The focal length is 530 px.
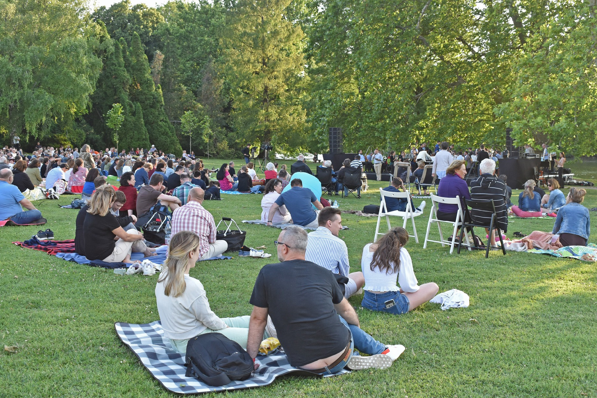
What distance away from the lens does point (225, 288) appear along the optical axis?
245 inches

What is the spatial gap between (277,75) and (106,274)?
35433 millimetres

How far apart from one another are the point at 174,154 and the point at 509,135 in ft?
96.0

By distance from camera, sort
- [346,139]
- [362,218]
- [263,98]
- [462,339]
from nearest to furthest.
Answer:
[462,339]
[362,218]
[346,139]
[263,98]

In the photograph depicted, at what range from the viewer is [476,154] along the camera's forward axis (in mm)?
28813

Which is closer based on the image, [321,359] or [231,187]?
[321,359]

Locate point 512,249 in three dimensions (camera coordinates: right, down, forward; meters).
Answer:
(3.55, 0.84, 8.89)

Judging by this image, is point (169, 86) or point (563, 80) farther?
point (169, 86)

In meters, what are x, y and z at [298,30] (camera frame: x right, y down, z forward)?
(-0.02, -12.80, 40.43)

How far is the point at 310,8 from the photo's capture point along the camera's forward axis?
27.7 meters

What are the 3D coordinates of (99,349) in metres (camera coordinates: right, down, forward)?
(-1.61, 1.23, 4.29)

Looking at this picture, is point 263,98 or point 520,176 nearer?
point 520,176

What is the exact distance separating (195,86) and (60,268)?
166 ft

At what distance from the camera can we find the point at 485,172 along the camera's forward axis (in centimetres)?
845

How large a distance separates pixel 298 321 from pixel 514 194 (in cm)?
1753

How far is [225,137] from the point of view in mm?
49960

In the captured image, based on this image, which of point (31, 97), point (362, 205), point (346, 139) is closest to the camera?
point (362, 205)

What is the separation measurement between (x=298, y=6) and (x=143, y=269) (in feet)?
142

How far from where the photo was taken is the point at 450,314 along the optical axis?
538 cm

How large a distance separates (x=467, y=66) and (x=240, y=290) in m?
18.7

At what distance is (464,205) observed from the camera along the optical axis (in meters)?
8.74

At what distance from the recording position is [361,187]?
18.0 meters

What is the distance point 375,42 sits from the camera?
21.7 metres
